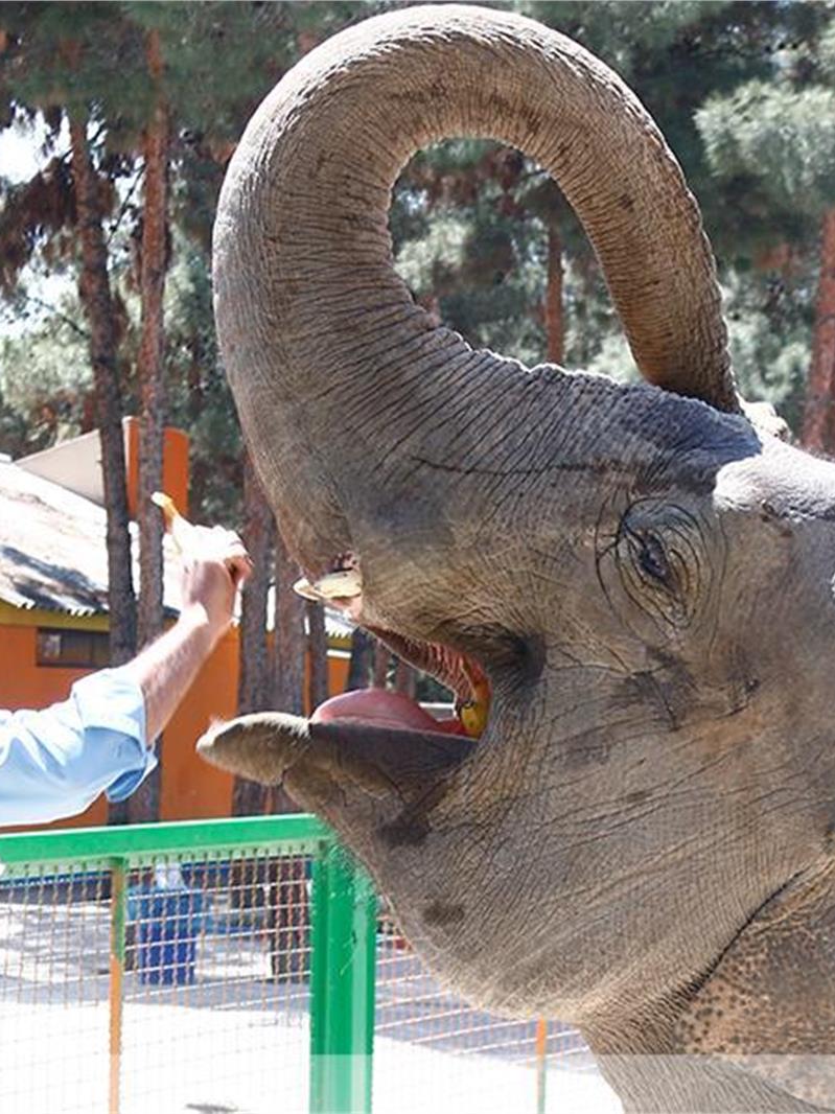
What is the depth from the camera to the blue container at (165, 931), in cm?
503.9
